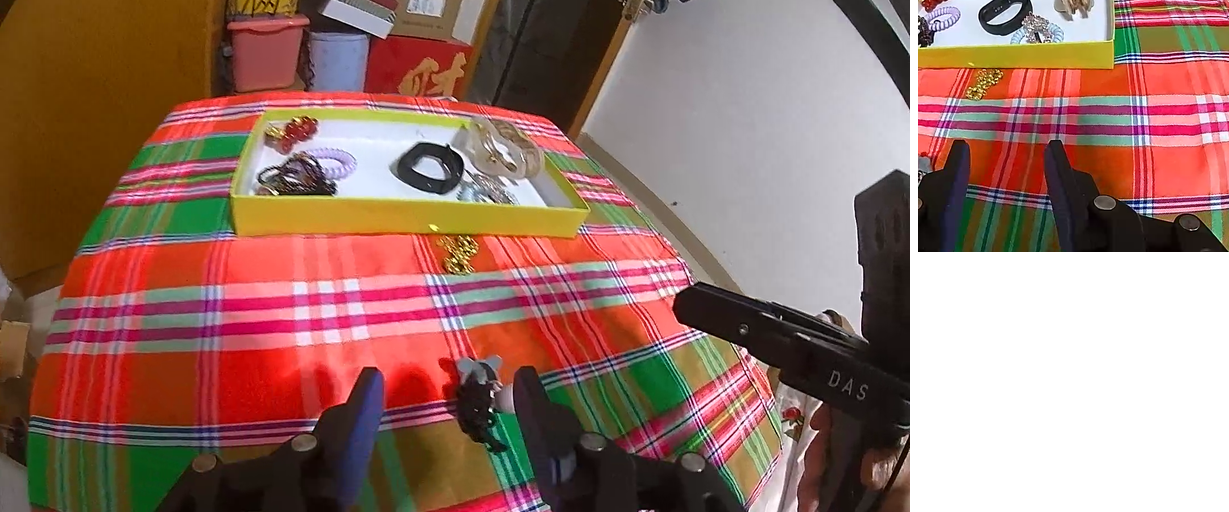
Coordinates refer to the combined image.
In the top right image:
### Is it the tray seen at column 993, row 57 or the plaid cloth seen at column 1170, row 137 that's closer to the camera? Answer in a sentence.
The plaid cloth is closer.

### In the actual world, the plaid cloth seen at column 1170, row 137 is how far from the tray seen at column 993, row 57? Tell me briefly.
~172 mm

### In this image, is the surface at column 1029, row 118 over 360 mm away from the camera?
No.

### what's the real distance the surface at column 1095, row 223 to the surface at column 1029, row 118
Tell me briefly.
roughly 161 mm

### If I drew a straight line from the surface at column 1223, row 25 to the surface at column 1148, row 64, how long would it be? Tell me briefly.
Roughly 112 mm in a straight line.

